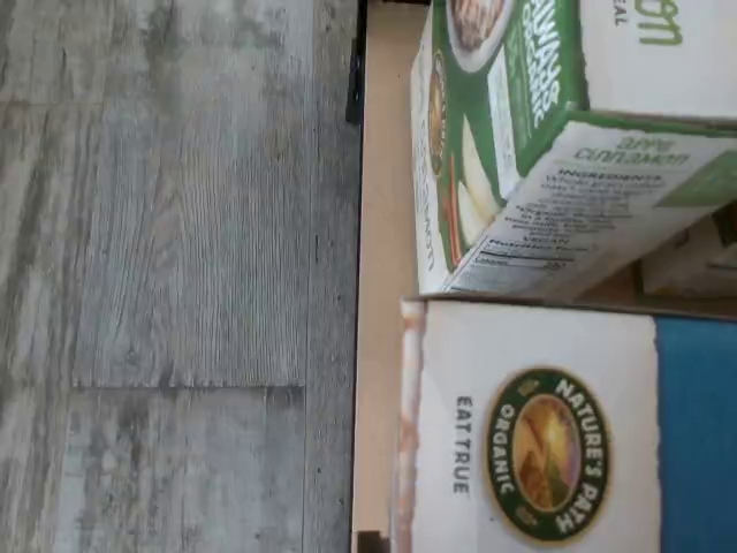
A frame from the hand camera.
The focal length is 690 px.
> From where this photo was taken, how far away is the spot at pixel [608, 169], in centimetres?
16.4
> Would you say the spot at pixel [527, 202] or the spot at pixel [697, 76] is farther from the camera?
spot at pixel [527, 202]
> Tell me the distance from the viewpoint to the spot at pixel [403, 214]. Report lengths in centimetres.
34.7
> The spot at pixel [191, 146]: how much farther than the spot at pixel [701, 214], in centimetres?
23.7
> Distance of the spot at pixel [255, 95] from the lens, in centimetres?
44.7
